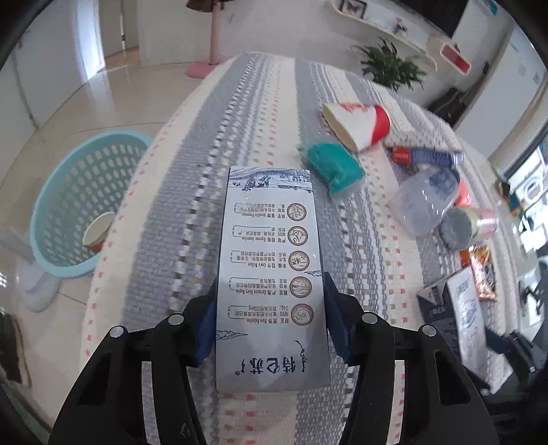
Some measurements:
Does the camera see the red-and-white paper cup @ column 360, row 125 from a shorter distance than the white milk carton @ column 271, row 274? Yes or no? No
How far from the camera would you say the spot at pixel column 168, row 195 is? Roughly 156 mm
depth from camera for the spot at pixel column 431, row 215 Roughly 156 mm
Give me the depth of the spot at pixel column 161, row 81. Roughly 992 mm
